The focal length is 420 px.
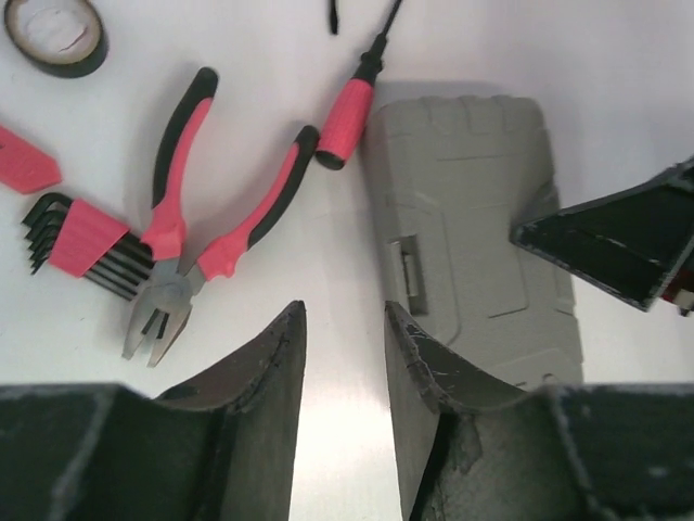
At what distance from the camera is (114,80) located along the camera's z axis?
0.223m

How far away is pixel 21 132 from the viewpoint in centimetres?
20.8

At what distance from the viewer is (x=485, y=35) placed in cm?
31.0

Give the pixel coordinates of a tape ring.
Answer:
[55, 67]

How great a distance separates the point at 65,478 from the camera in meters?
0.030

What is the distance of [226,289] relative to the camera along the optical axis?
239 mm

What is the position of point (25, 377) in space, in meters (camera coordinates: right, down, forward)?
(-0.159, 0.057, 0.204)

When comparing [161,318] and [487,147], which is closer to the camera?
[161,318]

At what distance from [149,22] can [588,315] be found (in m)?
0.363

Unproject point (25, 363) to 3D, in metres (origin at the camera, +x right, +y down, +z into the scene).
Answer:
(-0.159, 0.050, 0.204)

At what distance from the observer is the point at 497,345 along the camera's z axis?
0.810 feet

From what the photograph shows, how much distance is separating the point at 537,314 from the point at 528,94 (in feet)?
0.571

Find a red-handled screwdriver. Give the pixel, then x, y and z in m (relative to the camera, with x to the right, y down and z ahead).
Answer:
[347, 121], at (-0.002, -0.083, 0.249)

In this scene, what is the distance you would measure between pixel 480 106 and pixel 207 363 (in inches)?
8.55

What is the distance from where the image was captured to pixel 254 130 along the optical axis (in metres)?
0.248

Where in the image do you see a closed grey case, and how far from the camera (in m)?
[476, 228], 0.245 m

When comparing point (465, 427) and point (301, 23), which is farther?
point (301, 23)

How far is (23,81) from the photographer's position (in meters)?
0.209

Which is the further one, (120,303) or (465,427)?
(120,303)

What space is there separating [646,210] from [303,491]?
0.244m
